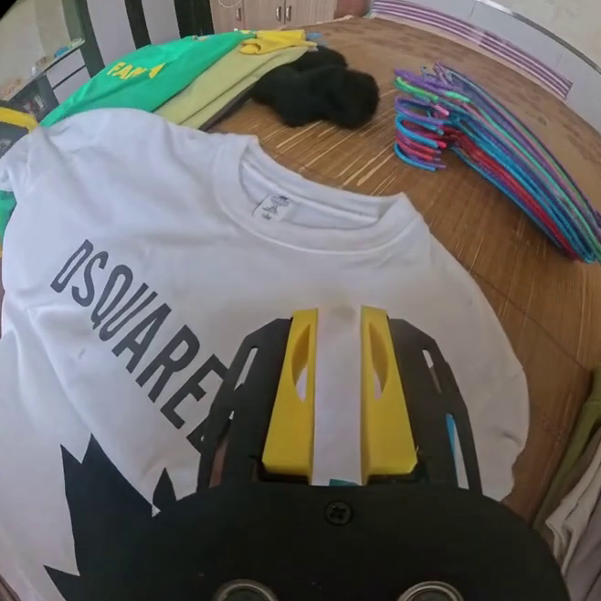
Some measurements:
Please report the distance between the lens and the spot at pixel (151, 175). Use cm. Roughly 30.6cm from the viewpoint.
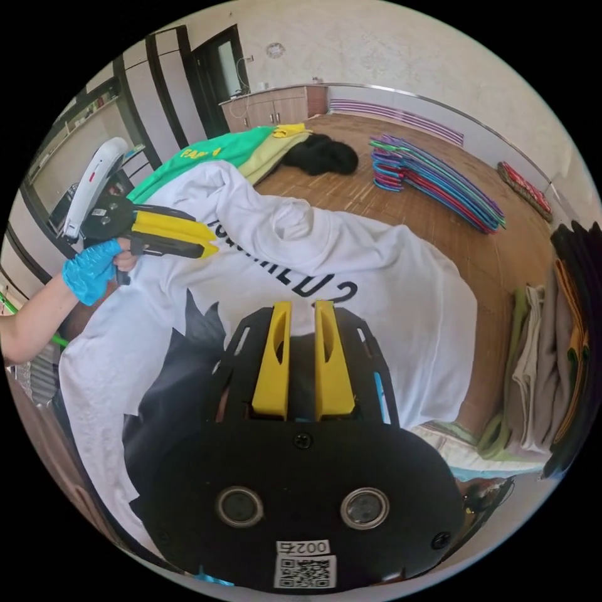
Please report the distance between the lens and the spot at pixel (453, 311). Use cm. Roughly 16.3cm from the viewpoint.
